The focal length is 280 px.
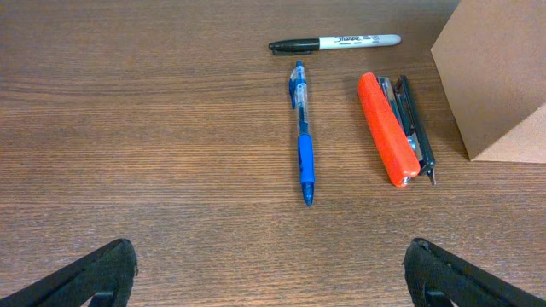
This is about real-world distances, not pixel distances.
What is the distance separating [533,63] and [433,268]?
0.568 feet

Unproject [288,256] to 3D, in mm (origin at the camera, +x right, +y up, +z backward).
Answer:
(10, -69, -186)

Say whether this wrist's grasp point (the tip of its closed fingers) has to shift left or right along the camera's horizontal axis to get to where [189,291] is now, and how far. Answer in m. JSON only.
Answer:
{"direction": "left", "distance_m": 0.053}

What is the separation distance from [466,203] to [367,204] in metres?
0.074

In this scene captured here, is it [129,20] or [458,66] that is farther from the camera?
[129,20]

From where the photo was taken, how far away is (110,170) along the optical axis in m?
0.218

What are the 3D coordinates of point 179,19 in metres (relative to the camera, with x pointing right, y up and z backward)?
(-0.108, 0.155, -0.315)

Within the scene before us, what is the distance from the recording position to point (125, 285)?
0.090 m

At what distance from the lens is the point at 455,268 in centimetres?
7.1

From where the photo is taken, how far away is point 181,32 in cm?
30.3

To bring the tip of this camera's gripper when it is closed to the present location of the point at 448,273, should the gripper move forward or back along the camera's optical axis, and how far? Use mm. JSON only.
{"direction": "back", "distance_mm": 22}

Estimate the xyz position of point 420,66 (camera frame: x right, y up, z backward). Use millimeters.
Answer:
(147, 88, -276)

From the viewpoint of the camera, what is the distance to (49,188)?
211mm

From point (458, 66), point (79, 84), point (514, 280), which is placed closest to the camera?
point (514, 280)

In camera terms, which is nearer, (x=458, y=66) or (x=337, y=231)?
(x=337, y=231)

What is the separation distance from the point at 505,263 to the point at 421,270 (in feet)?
0.493

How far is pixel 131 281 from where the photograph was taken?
9.4 cm

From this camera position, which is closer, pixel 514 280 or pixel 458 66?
pixel 514 280

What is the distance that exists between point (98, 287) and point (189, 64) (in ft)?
0.792

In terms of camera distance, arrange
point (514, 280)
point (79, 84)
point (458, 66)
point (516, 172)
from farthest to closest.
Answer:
1. point (79, 84)
2. point (458, 66)
3. point (516, 172)
4. point (514, 280)

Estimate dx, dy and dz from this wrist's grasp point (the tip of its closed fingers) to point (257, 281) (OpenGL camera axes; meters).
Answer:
(-0.010, -0.049, -0.083)

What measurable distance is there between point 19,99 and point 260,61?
0.750 feet

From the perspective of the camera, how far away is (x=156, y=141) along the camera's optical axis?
0.232 m

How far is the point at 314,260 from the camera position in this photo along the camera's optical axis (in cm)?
18.5

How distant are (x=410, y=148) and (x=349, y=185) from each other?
52 millimetres

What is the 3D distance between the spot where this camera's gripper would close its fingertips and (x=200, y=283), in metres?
0.107

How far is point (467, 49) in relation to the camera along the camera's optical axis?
0.747 ft
